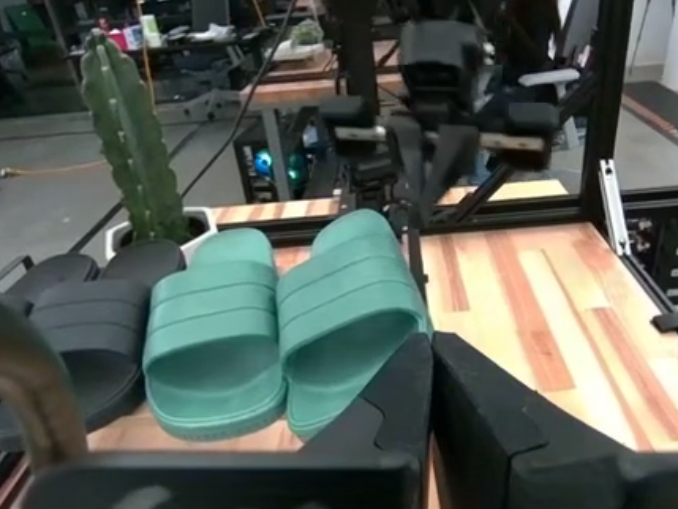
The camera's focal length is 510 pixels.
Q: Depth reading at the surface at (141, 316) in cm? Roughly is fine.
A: 40
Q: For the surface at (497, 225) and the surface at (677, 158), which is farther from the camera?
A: surface at (677, 158)
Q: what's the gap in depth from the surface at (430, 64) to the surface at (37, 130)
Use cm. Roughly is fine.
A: 486
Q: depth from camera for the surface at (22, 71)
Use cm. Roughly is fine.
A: 514
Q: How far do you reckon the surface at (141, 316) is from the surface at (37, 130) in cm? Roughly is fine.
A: 570
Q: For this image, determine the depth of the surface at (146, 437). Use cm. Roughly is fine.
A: 55
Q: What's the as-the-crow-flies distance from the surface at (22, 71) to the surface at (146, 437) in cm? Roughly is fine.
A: 569
